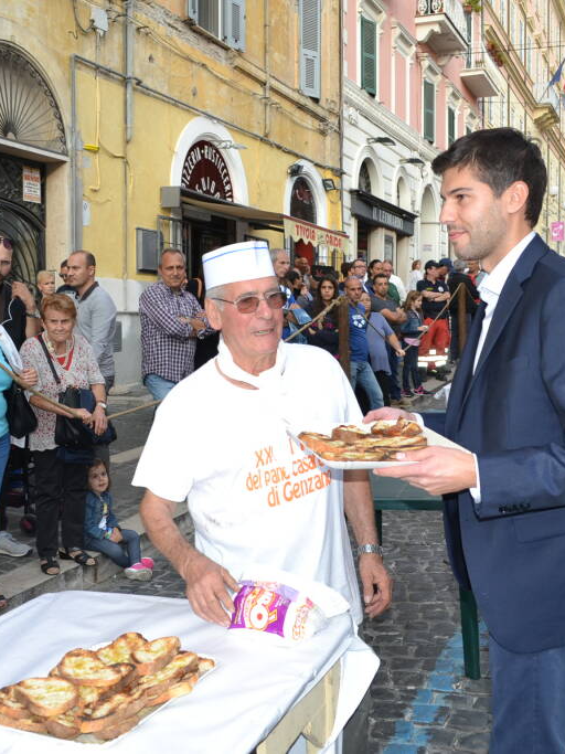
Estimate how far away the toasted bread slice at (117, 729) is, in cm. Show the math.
Edges: (89, 734), (141, 718)
True span ≈ 9.8 cm
Span in the image = √((141 - 89)² + (734 - 718)²) = 54 px
Focal length ≈ 920 px
Depth = focal length · true span / span in the image = 920 · 9.8 / 54 = 167.0 cm
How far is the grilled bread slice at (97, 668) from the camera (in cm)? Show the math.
Edges: (61, 658), (123, 681)
True span ≈ 13.7 cm
Span in the image = √((123 - 61)² + (681 - 658)²) = 66 px
Depth = focal length · true span / span in the image = 920 · 13.7 / 66 = 191.0 cm
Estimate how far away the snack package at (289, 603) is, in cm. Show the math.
Edges: (235, 591), (348, 614)
True span ≈ 26.7 cm
Span in the image = √((348 - 235)² + (614 - 591)²) = 115 px
Depth = focal length · true span / span in the image = 920 · 26.7 / 115 = 213.6 cm
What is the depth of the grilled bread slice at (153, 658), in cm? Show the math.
Edges: (133, 664), (179, 641)
True span ≈ 11.0 cm
Span in the image = √((179 - 133)² + (664 - 641)²) = 51 px
Depth = focal length · true span / span in the image = 920 · 11.0 / 51 = 198.4 cm
